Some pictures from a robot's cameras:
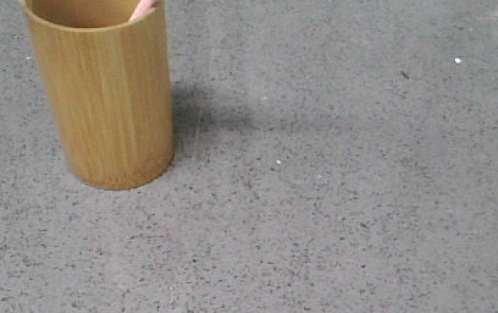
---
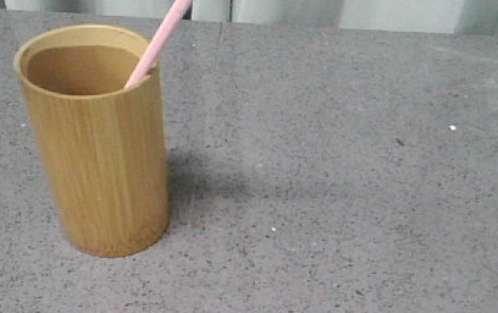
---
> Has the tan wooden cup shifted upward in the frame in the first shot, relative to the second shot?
yes
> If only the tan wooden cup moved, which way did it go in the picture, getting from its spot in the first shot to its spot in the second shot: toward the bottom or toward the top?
toward the bottom
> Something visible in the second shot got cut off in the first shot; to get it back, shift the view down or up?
up
